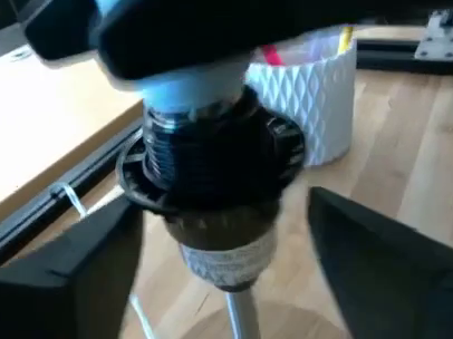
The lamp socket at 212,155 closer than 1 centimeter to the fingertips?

No

